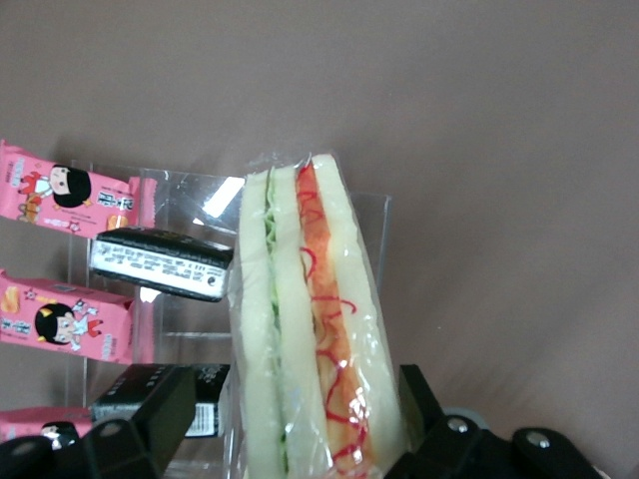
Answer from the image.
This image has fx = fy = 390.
Q: Please compute the straight-line distance between point [308, 130] and point [242, 373]. [centimetres] Return JSON.
A: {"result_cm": 25.6}
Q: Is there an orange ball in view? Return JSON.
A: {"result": false}
Q: Find the sandwich. Give the pixel, then the depth in centimetres. Return JSON.
A: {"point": [305, 330], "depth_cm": 14.2}
